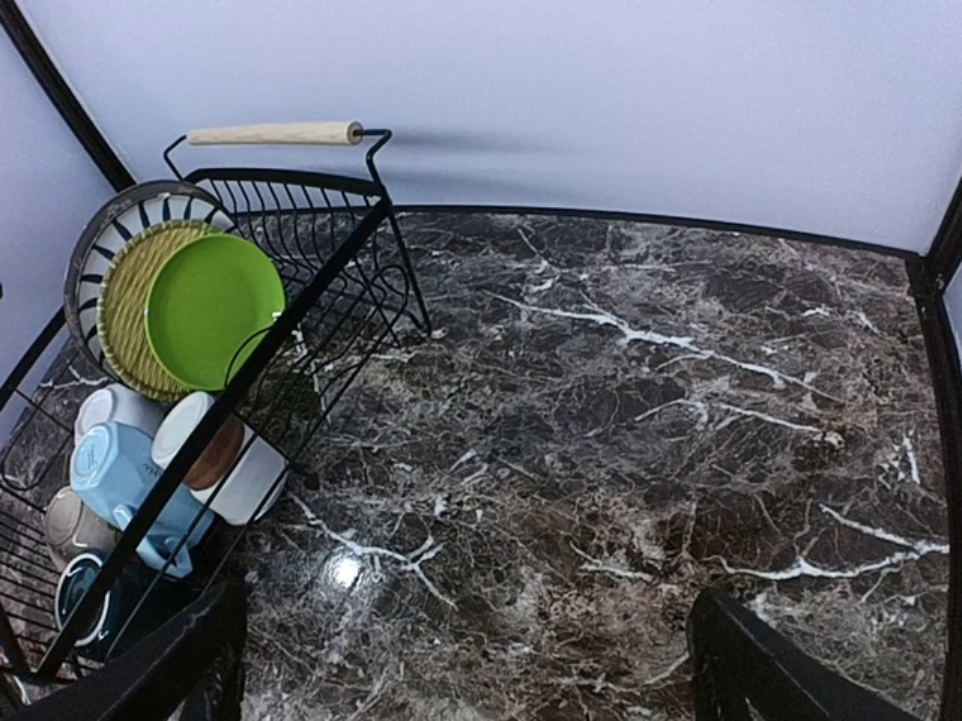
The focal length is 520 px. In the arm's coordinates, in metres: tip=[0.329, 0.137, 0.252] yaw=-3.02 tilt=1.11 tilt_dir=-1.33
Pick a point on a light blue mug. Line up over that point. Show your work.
Light blue mug: at (114, 472)
Going straight down, the gripper lands at: (557, 670)
Error right in the picture: about -0.285 m
Error up in the picture: about 0.103 m
Picture right, in the arm's axes = (cos(yaw), sin(yaw)) = (cos(-3.02), sin(-3.02)) = (-0.993, -0.121)
Picture up, in the arm's axes = (-sin(yaw), cos(yaw)) = (0.121, -0.993)
Move = error right * picture right + error up * picture up = -0.285 * (-0.993, -0.121) + 0.103 * (0.121, -0.993) = (0.295, -0.068) m
Target = tip + move = (0.329, 0.137) + (0.295, -0.068) = (0.624, 0.069) m
Distance to move = sqrt(0.295^2 + (-0.068)^2) = 0.303 m
Lined up before the move (within 0.02 m)? 0.303 >= 0.02, so no
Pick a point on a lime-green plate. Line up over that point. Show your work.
Lime-green plate: at (215, 299)
Going straight down, the gripper lands at: (557, 670)
Error right in the picture: about -0.288 m
Error up in the picture: about 0.306 m
Picture right, in the arm's axes = (cos(yaw), sin(yaw)) = (cos(-3.02), sin(-3.02)) = (-0.993, -0.121)
Picture up, in the arm's axes = (-sin(yaw), cos(yaw)) = (0.121, -0.993)
Move = error right * picture right + error up * picture up = -0.288 * (-0.993, -0.121) + 0.306 * (0.121, -0.993) = (0.323, -0.269) m
Target = tip + move = (0.329, 0.137) + (0.323, -0.269) = (0.652, -0.132) m
Distance to move = sqrt(0.323^2 + (-0.269)^2) = 0.420 m
Lined up before the move (within 0.02 m)? 0.420 >= 0.02, so no
